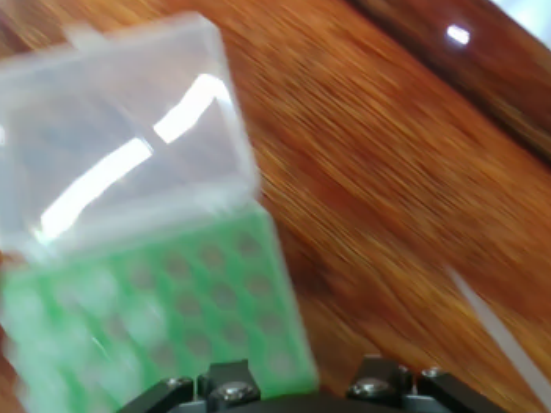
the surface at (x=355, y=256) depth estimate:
463 mm
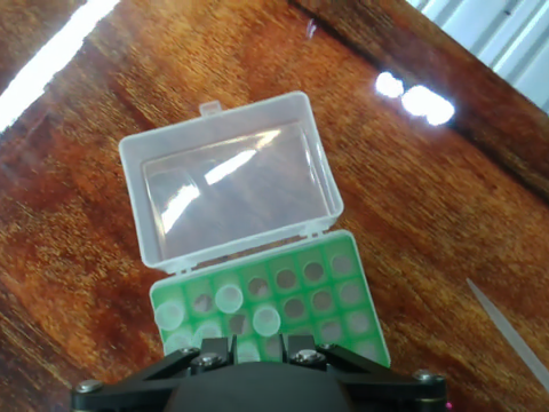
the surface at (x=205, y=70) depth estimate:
440 mm
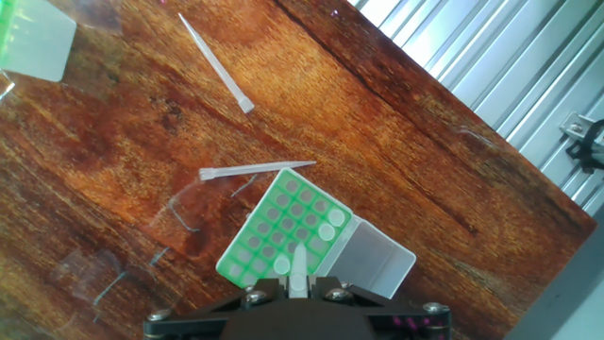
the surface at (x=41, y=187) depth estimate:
546 mm
